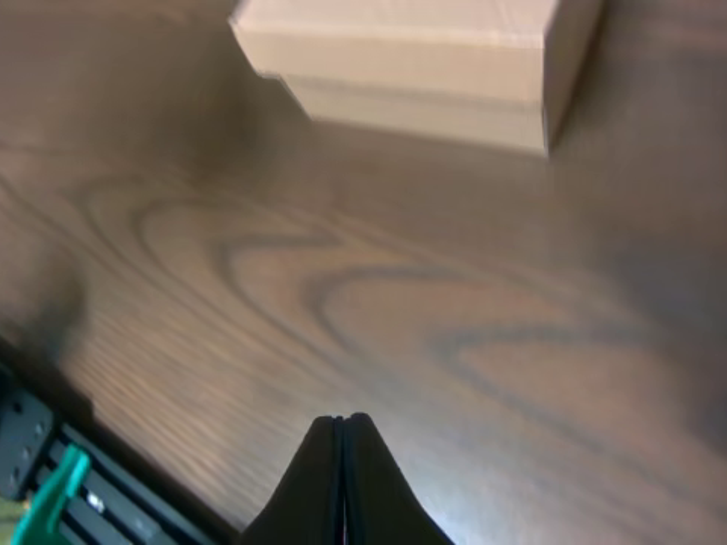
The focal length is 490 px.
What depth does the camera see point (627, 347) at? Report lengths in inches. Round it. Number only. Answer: 11
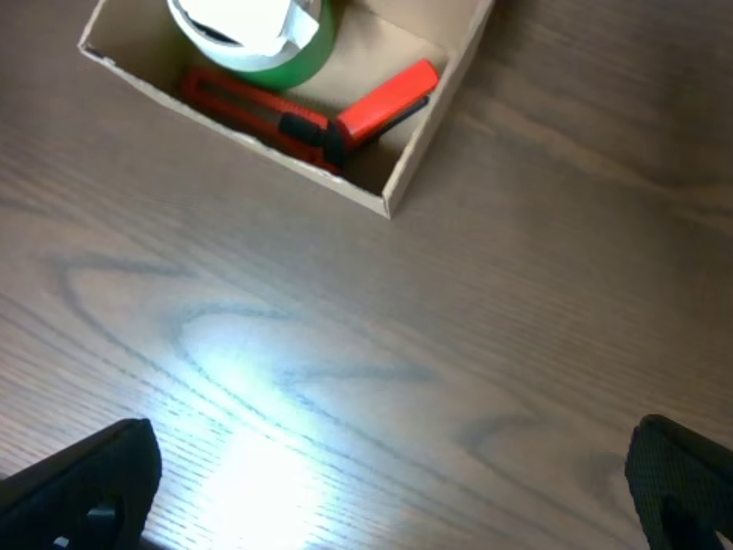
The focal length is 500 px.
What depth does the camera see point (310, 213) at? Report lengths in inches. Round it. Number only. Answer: 14
